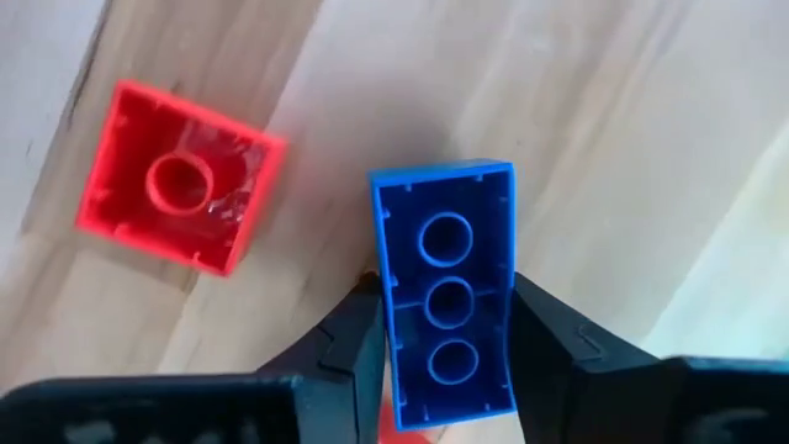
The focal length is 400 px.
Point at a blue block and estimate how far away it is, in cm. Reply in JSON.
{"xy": [441, 204], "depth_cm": 9.5}
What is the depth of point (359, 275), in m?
0.116
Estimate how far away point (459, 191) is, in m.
0.094
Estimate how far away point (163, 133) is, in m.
0.084
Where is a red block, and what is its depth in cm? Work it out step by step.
Location: (185, 172)
Endpoints: (152, 253), (206, 108)
Apparent span = sqrt((206 - 152)**2 + (253 - 108)**2) = 155 px
Actual span ~ 3.3 cm
Depth = focal length * actual span / apparent span = 400 * 3.3 / 155 = 8.5 cm
